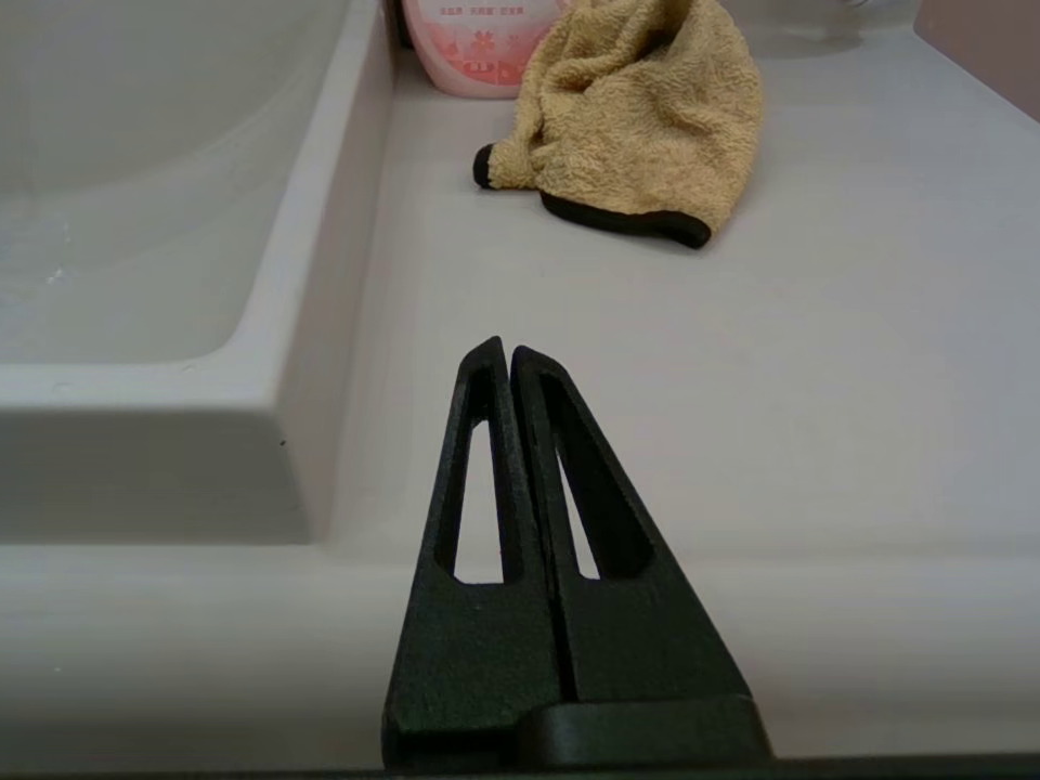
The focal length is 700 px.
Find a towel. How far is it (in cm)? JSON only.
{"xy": [632, 142], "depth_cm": 32.0}
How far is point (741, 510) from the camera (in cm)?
21.2
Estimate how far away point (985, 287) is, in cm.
28.3
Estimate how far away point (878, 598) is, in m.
0.184
